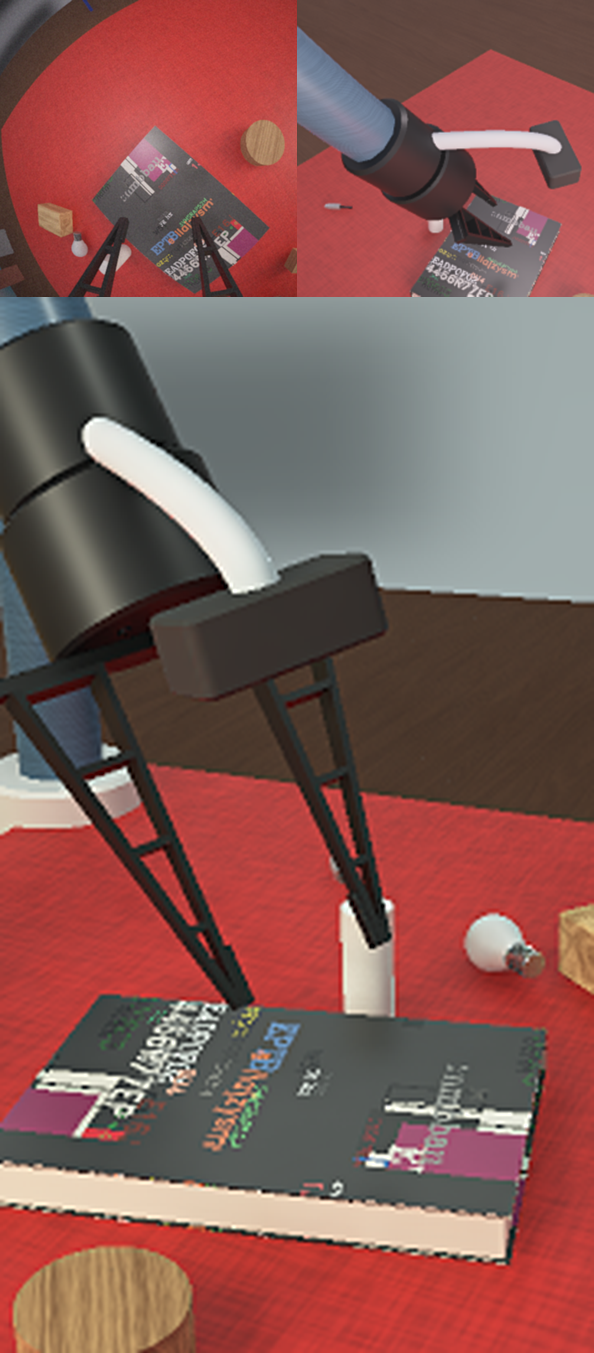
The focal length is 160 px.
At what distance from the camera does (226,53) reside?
0.598ft

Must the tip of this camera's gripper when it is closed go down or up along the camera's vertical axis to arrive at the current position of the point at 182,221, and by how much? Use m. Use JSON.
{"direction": "down", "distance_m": 0.022}

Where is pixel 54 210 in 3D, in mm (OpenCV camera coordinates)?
(-139, 88, 192)

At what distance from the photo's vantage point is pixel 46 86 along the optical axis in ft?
0.916

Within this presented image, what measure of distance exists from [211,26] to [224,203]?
27.2cm

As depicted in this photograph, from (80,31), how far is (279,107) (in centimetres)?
251.4

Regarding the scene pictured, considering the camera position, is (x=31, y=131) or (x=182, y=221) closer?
(x=182, y=221)

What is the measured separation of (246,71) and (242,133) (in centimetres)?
9.3

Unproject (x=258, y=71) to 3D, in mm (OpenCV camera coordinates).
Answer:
(152, -110, 165)

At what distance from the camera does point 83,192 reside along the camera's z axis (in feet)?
0.681

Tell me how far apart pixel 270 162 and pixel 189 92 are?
0.129m

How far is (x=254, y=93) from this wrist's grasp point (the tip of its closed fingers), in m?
0.187

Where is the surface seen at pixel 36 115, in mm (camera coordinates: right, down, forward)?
(-236, -68, 271)

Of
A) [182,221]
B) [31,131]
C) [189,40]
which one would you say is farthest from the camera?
[31,131]

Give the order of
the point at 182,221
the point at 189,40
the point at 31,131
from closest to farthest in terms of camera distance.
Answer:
the point at 182,221 → the point at 189,40 → the point at 31,131

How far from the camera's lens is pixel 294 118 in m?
0.142

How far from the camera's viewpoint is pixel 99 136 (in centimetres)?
21.4

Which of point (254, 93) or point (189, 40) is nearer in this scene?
point (254, 93)

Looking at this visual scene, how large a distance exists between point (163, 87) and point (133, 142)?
0.268ft

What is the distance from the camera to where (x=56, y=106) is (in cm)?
25.4

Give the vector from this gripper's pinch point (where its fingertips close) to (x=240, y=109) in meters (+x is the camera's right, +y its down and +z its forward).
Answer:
(0.105, -0.102, 0.056)

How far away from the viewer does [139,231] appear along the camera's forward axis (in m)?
0.160

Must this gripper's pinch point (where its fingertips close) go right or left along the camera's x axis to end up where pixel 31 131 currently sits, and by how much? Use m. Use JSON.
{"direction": "left", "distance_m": 0.254}

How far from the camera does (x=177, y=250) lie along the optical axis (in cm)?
14.5

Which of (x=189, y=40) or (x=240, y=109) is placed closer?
(x=240, y=109)

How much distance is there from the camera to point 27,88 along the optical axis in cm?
183.1

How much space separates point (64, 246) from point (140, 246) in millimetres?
152
